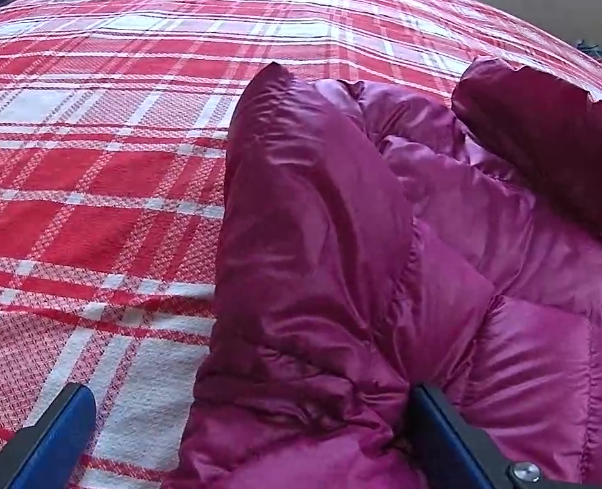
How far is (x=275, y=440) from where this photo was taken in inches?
3.09

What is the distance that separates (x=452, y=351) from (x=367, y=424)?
0.04 meters

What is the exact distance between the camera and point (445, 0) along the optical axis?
70.9cm

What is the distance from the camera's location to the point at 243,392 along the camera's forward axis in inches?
3.29

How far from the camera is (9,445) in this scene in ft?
0.20

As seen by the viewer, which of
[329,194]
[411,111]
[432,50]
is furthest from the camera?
[432,50]

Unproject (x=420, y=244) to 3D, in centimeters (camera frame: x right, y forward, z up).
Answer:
(3.4, 11.0, 0.0)

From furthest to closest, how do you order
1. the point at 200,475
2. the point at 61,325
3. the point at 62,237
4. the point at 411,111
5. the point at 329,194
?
the point at 411,111
the point at 62,237
the point at 61,325
the point at 329,194
the point at 200,475

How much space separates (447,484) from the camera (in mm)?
76

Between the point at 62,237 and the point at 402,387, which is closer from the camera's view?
the point at 402,387

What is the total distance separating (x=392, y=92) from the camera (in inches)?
6.90

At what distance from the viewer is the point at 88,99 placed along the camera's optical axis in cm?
21.2

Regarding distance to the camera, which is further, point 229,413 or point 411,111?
point 411,111

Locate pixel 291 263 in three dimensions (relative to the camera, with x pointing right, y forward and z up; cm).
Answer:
(-0.2, 8.9, -0.4)

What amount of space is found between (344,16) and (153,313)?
40.5 cm

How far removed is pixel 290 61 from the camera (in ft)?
0.89

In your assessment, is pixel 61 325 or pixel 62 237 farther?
pixel 62 237

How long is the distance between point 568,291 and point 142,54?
0.31 m

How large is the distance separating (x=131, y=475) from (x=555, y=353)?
133mm

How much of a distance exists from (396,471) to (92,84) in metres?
0.27

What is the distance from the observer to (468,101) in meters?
0.20

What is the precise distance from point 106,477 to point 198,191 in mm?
119

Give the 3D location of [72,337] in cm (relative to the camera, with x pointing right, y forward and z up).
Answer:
(-7.6, 11.4, -3.1)
